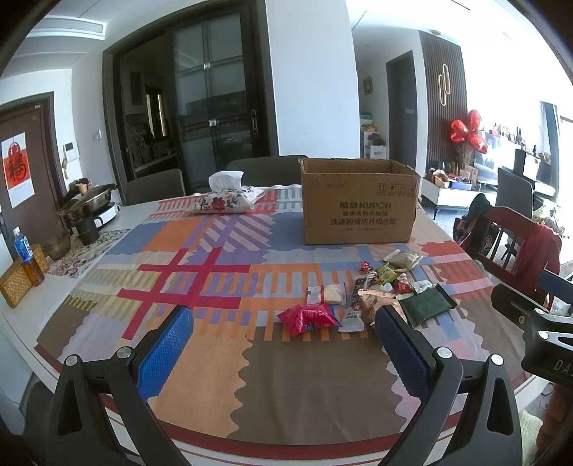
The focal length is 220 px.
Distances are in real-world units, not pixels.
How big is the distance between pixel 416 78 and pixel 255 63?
203.3 centimetres

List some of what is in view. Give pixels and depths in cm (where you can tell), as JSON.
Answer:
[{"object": "red packet", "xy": [306, 318], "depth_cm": 25.6}, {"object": "patterned tablecloth", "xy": [215, 376], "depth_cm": 21.6}, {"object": "pot", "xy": [90, 204]}, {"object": "open cardboard box", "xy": [360, 201], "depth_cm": 38.3}, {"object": "dark green packet", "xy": [426, 304], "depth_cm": 26.3}, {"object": "flowered tissue pouch", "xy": [229, 201], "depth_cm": 60.7}]

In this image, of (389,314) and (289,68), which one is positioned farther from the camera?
(289,68)

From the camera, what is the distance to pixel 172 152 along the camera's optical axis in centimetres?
280.9

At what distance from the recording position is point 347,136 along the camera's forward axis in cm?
140.2

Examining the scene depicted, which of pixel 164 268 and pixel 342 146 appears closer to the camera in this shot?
pixel 164 268

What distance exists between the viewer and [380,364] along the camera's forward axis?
212 mm

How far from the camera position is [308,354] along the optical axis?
23.9cm

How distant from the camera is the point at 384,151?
320.8cm

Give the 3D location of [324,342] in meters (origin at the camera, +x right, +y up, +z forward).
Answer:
(0.050, -0.123, 0.251)

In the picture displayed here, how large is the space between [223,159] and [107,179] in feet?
4.030

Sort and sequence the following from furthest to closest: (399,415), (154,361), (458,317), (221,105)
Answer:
(221,105) > (458,317) > (399,415) > (154,361)

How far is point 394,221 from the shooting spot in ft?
1.307

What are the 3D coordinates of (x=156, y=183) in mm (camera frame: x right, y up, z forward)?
(-641, 304, 950)

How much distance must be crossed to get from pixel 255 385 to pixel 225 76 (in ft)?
5.983

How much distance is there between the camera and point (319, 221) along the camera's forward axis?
16.29 inches

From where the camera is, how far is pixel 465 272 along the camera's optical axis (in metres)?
0.315

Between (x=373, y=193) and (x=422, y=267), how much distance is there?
0.167 m
